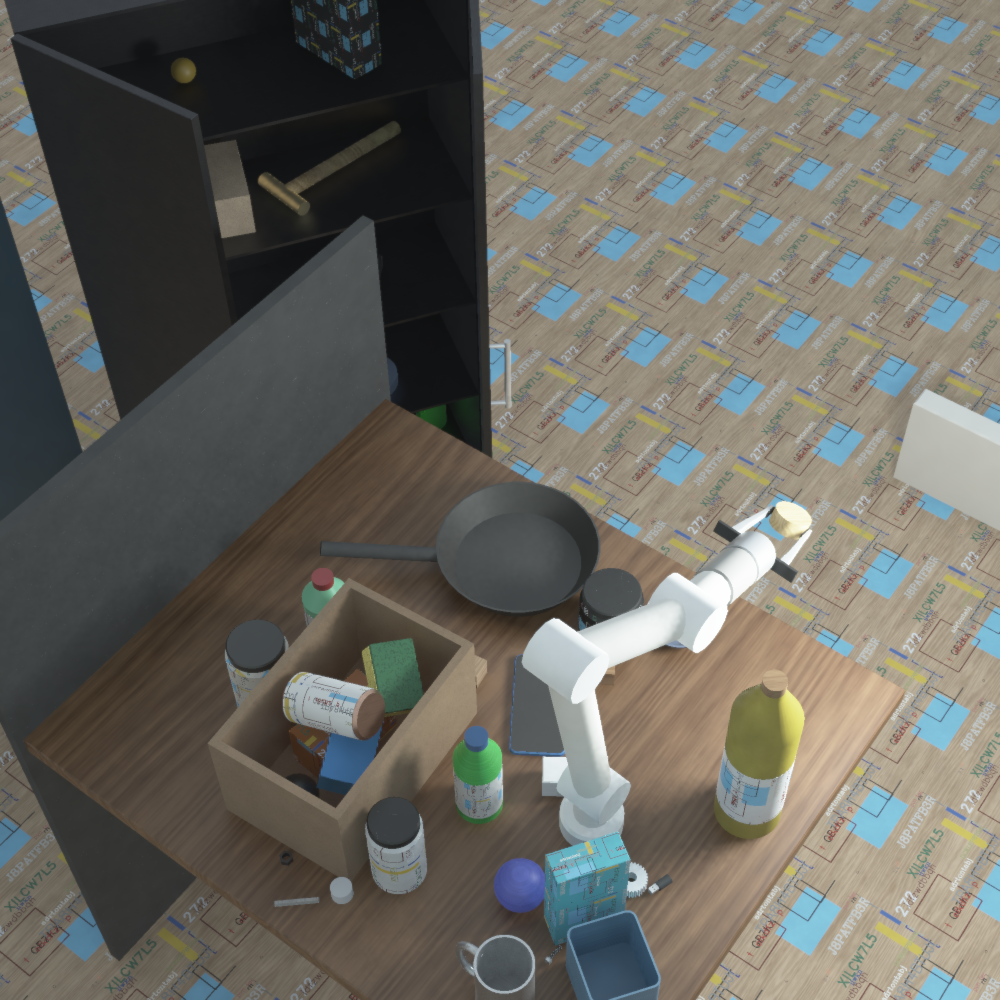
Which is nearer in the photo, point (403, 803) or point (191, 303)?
point (403, 803)

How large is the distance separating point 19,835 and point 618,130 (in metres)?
2.300

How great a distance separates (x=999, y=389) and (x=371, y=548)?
1.810 meters

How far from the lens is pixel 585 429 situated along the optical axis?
138.84 inches

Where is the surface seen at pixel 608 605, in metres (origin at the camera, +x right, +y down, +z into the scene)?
(0.149, 0.145, 2.237)

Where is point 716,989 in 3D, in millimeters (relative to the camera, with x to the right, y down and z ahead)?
(363, 821, 2734)

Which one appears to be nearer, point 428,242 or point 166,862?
point 166,862

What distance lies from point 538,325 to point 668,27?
1.201m

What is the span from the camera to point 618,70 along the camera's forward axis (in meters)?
4.326

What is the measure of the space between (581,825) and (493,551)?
1.581ft

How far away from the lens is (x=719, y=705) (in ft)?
7.374

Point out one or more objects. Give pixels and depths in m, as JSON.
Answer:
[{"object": "cap", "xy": [341, 890], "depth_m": 2.060}, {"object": "box", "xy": [585, 883], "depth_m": 1.921}]

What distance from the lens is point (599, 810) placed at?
202.2 cm

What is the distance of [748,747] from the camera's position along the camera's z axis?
6.411 feet

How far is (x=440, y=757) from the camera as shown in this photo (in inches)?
86.17

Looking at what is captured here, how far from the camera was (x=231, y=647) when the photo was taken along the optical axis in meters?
2.140

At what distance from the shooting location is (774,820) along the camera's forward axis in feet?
6.900

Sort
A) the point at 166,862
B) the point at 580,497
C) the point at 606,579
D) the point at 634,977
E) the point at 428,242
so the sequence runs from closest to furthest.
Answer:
the point at 634,977 → the point at 606,579 → the point at 166,862 → the point at 428,242 → the point at 580,497
